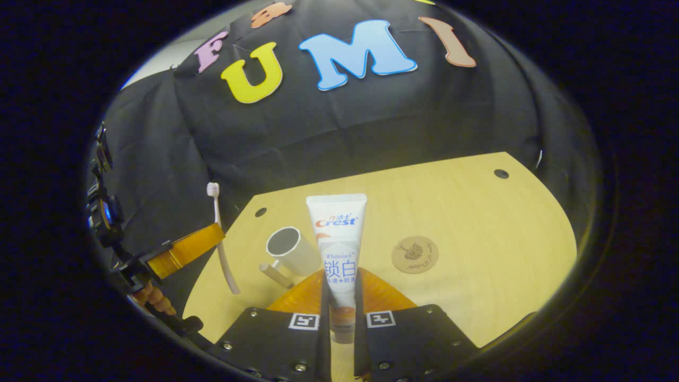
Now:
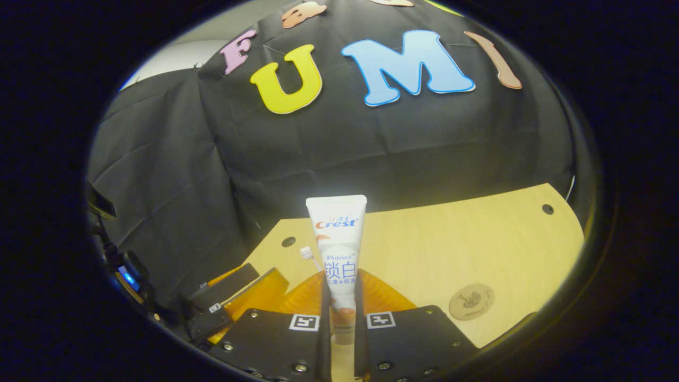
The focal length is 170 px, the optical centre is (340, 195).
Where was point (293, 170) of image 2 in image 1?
[260, 154]
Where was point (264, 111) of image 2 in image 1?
[233, 102]
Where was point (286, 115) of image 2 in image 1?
[253, 104]
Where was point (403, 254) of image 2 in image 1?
hidden
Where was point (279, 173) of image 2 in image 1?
[248, 159]
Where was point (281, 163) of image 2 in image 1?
[249, 148]
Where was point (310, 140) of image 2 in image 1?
[275, 123]
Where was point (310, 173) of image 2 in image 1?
[277, 156]
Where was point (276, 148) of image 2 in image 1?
[243, 135]
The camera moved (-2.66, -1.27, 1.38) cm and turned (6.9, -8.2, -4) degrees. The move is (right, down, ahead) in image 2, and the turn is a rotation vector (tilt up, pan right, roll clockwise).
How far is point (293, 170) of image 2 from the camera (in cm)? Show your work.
Same point in image 1: (260, 154)
Lens distortion: too large to triangulate
Depth by eye ≈ 64.5 cm
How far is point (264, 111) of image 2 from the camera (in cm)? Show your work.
Same point in image 1: (233, 102)
Lens distortion: too large to triangulate
Depth by eye ≈ 56.1 cm
